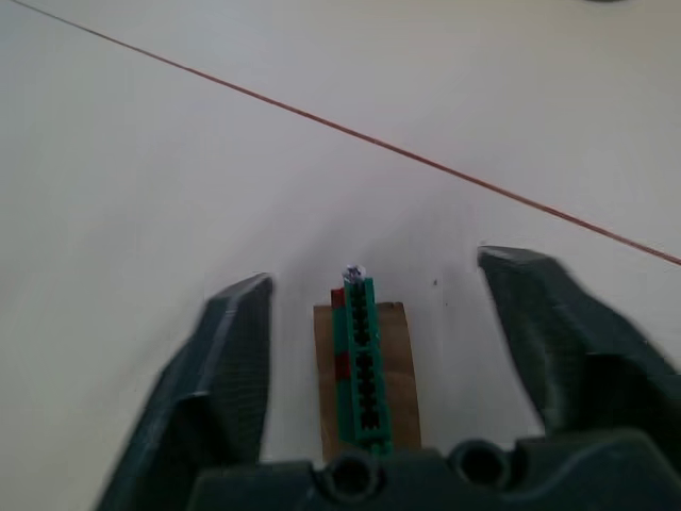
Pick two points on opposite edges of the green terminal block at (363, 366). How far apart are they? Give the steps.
Actual size ≈ 1.2 cm
Edges: (335, 370), (382, 365)
Size in the image = sqrt((382 - 335)^2 + (370 - 365)^2) = 47 px
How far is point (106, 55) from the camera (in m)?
0.213
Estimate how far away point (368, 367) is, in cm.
10.3
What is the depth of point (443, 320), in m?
0.121
